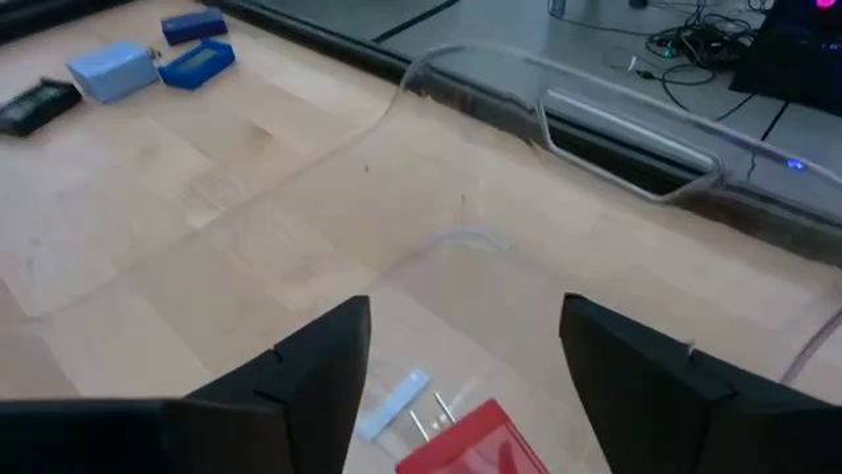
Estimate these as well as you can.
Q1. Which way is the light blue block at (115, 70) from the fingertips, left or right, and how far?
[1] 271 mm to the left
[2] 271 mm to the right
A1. 1

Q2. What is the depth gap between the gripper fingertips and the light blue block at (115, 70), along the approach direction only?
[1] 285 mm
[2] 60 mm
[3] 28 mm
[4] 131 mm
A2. 1

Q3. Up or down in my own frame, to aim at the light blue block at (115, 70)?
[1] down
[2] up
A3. 2

